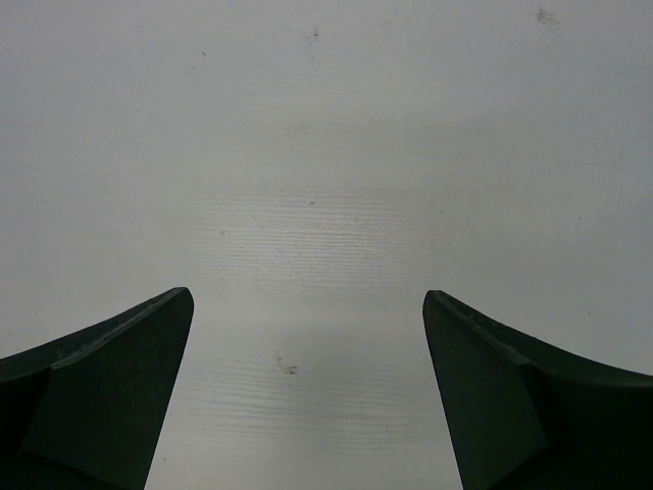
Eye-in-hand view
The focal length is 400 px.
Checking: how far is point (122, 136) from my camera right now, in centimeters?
Estimated at 32.5 cm.

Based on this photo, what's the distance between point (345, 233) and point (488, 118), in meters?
I get 0.148 m.

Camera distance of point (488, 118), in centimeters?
That's 31.9 cm.

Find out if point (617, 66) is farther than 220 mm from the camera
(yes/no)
yes

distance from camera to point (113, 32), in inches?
That's 13.2 in.

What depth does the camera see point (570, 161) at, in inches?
Estimated at 12.4 in.

